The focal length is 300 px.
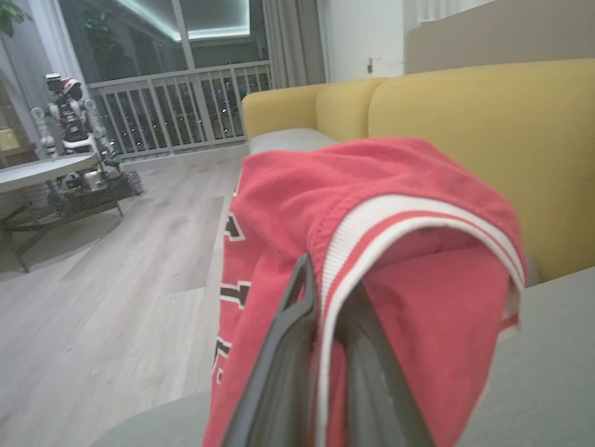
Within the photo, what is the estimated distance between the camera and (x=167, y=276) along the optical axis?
1.416m

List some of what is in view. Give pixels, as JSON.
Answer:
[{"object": "red garment", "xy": [423, 291]}]

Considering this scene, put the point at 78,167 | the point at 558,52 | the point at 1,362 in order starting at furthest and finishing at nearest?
the point at 78,167
the point at 1,362
the point at 558,52

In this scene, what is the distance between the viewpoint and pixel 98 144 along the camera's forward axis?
102.24 inches

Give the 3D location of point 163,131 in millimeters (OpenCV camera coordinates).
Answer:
(-1595, -1093, 3789)

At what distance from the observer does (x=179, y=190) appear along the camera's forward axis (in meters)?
2.770

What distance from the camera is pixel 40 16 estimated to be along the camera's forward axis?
3.077 m

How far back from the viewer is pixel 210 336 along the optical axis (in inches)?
40.20

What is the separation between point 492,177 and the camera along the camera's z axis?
0.722 m

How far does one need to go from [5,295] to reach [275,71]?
3.080m

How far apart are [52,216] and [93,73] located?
2041mm

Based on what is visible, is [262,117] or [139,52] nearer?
[262,117]

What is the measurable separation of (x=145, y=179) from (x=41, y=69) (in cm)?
148.8

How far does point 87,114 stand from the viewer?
253.6 cm

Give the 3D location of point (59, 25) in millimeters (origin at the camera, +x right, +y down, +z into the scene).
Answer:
(-2380, -1982, 3156)

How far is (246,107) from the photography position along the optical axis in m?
2.738

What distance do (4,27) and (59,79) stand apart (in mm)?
727

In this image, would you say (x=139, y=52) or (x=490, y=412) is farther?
(x=139, y=52)
